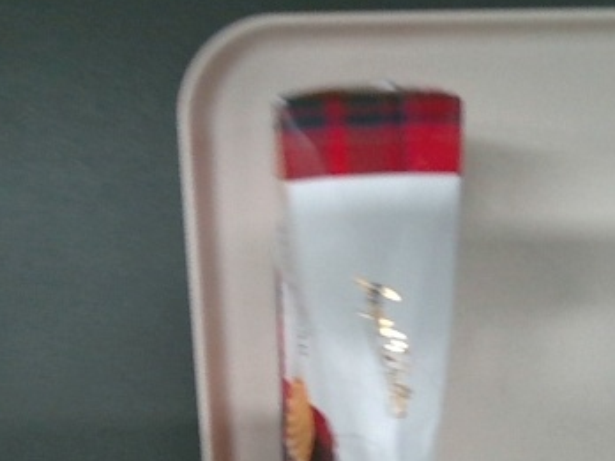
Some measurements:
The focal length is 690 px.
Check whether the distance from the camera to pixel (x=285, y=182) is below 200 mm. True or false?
True
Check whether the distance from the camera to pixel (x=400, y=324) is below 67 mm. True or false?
False
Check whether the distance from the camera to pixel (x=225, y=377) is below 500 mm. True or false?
True
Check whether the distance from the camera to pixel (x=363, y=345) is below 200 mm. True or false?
True
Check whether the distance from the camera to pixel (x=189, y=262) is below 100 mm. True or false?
False
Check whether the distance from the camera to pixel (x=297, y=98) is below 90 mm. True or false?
False
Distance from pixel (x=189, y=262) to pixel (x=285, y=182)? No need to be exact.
About 111 mm
